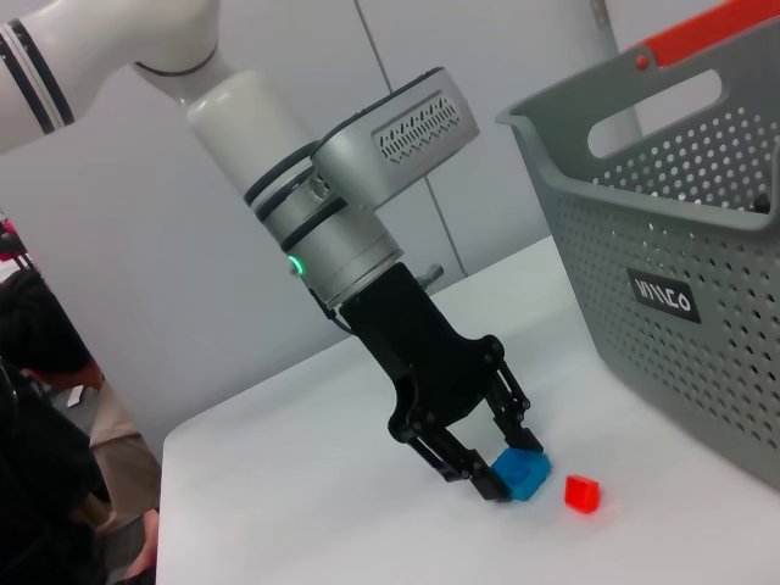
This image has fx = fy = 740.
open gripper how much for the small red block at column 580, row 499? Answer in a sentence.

I'd say 0.7 inches.

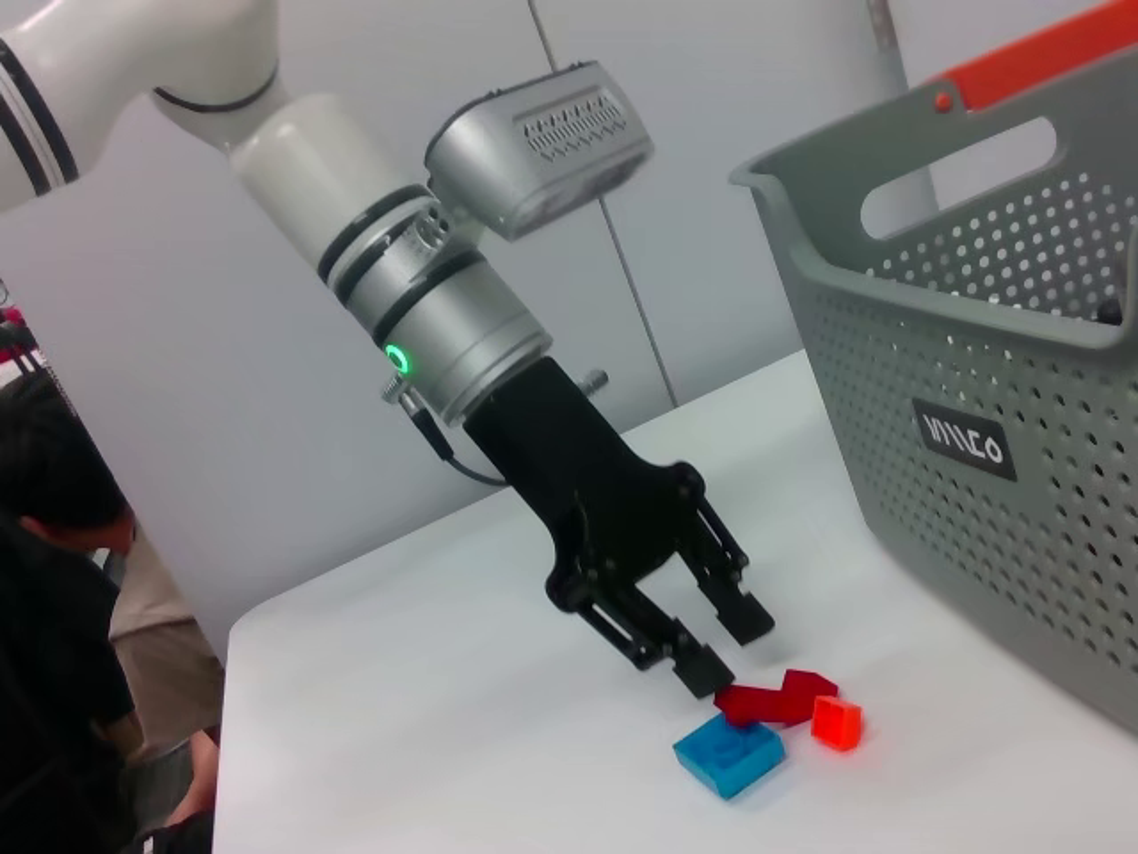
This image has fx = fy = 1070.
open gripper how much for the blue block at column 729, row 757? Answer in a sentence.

I'd say 1.4 inches.

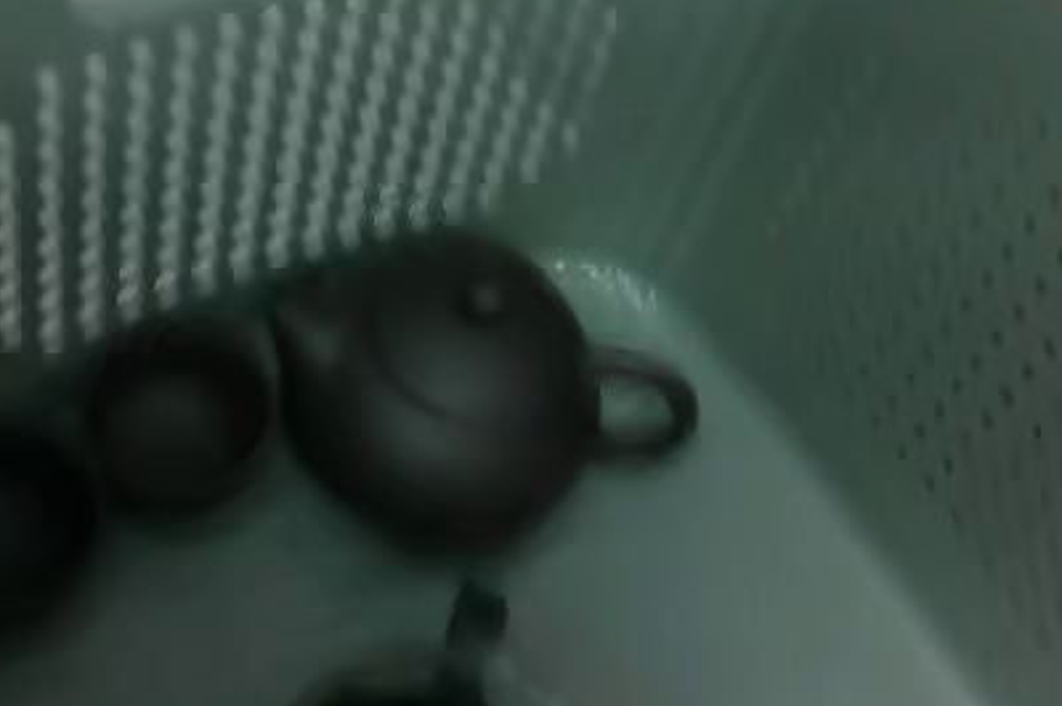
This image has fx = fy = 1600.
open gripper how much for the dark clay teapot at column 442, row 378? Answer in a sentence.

I'd say 2.7 inches.

